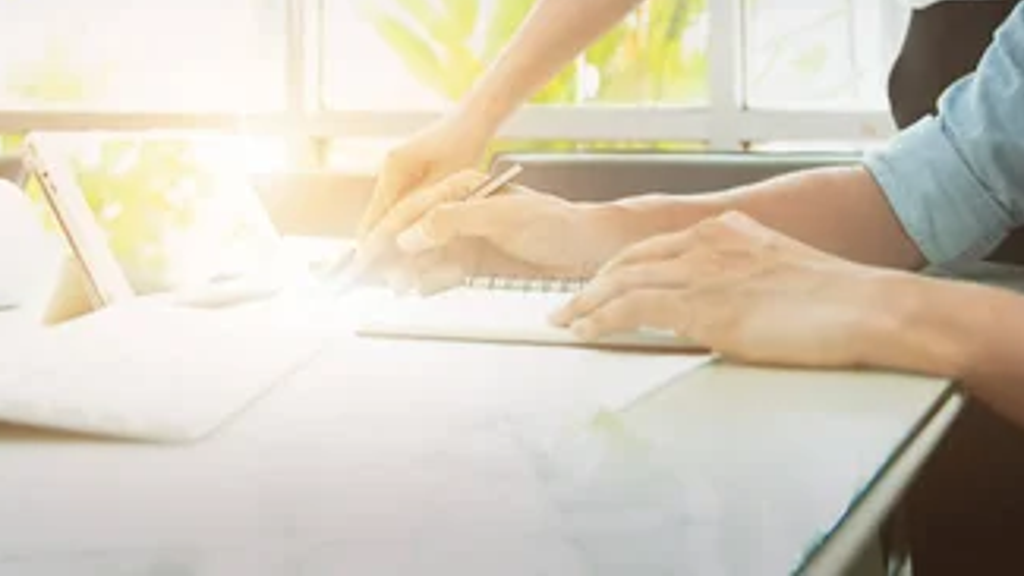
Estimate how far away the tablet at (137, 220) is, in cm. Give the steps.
Edges: (27, 139), (274, 288)
Physical span: about 26.9 cm
Apparent span = sqrt((274 - 27)^2 + (288 - 139)^2) = 288 px
Focal length: about 1170 px
Depth = focal length * physical span / apparent span = 1170 * 26.9 / 288 = 109.3 cm
